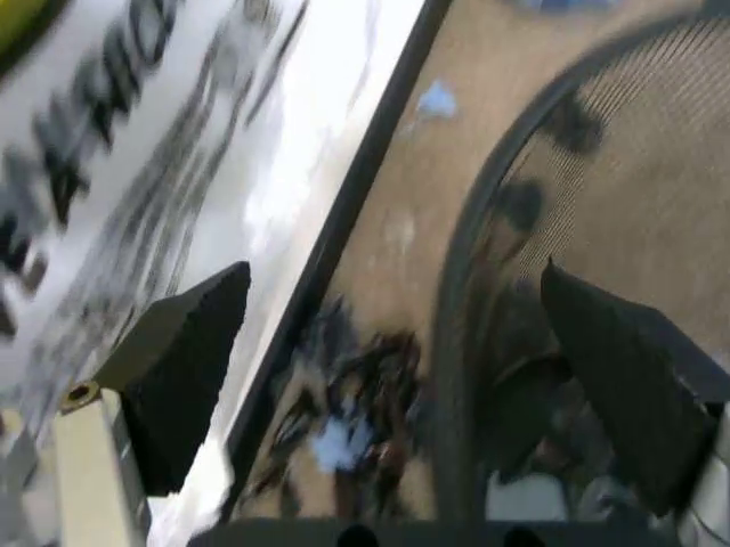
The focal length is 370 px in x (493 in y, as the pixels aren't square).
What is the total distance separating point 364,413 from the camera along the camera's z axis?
363 millimetres

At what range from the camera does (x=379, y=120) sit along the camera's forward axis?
443 mm

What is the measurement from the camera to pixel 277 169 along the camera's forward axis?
20.0 cm

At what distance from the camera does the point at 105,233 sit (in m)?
0.13

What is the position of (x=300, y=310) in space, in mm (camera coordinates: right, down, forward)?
(-67, 28, 386)

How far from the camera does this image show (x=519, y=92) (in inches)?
18.40

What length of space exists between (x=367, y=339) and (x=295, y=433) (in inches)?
4.03

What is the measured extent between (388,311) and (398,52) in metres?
0.23

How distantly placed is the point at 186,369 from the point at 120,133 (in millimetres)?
84

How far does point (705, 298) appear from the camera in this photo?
0.34 m

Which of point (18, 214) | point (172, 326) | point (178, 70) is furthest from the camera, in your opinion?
point (178, 70)

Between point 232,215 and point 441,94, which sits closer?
point 232,215

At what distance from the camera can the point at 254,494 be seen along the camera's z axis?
1.191 feet

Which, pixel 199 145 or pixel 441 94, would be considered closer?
pixel 199 145

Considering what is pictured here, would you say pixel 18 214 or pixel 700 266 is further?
pixel 700 266

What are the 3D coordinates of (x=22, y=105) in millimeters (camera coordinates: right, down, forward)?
(-101, -37, 108)

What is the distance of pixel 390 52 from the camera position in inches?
16.89

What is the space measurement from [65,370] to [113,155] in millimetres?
58

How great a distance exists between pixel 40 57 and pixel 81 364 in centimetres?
7.5

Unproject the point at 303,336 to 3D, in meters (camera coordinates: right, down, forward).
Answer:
(-0.064, 0.049, 0.394)

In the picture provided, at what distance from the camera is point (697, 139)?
39.7 centimetres

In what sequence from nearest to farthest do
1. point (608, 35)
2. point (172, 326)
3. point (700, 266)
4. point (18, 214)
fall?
point (172, 326)
point (18, 214)
point (700, 266)
point (608, 35)

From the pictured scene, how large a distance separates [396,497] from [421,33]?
420mm
